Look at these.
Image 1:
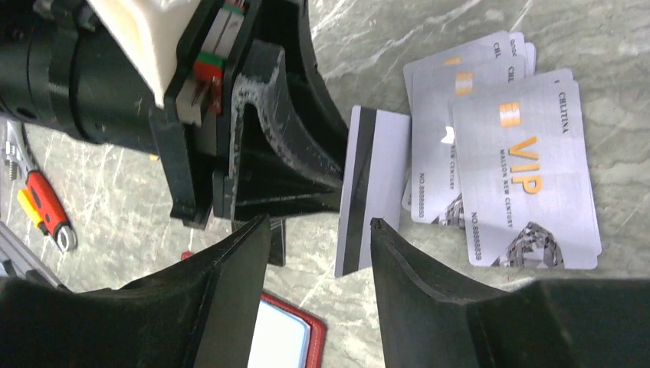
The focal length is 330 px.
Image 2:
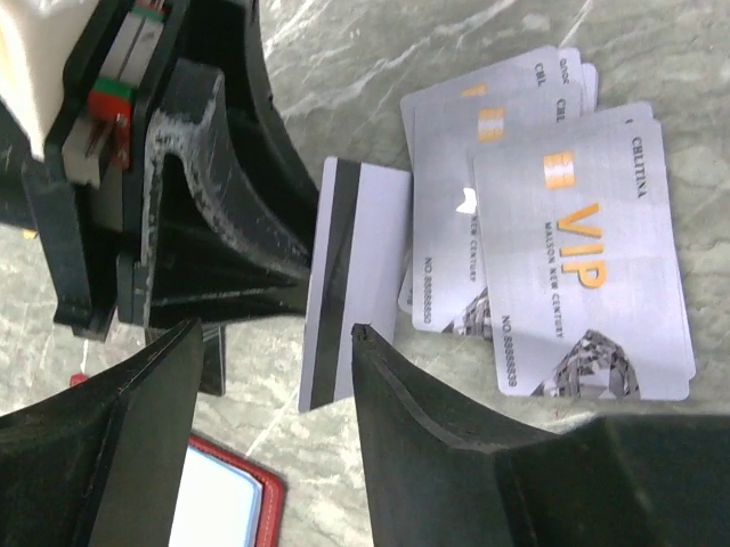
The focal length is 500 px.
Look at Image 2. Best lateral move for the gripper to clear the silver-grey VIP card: left.
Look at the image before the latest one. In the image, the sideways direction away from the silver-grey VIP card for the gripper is left.
